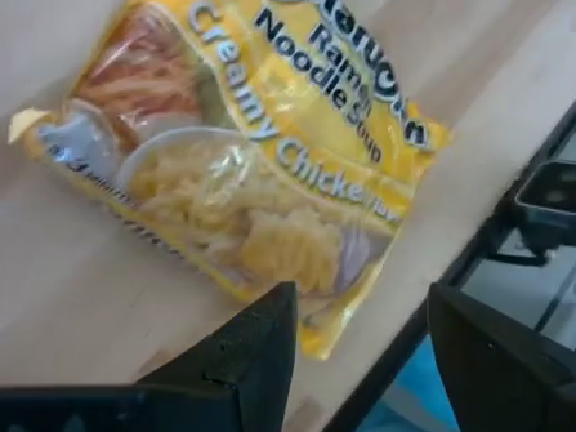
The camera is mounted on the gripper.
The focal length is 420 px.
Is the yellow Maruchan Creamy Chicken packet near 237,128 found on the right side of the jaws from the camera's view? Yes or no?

no

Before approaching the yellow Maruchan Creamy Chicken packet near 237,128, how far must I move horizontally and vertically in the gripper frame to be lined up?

left 3.7cm, up 4.0cm

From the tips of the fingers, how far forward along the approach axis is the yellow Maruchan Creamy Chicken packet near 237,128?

3.4cm

